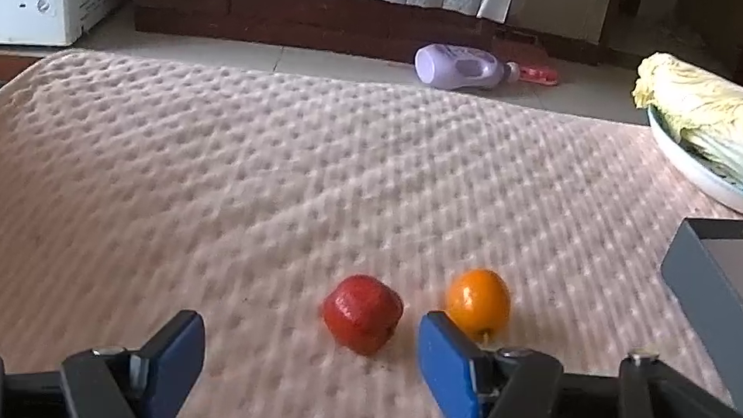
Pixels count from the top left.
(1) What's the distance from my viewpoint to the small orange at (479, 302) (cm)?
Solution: Looks like 26.4cm.
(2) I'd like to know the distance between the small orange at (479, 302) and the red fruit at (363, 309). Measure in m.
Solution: About 0.059m apart.
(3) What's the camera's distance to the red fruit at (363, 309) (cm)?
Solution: 24.9cm from the camera.
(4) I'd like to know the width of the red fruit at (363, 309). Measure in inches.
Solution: Maybe 1.3in.
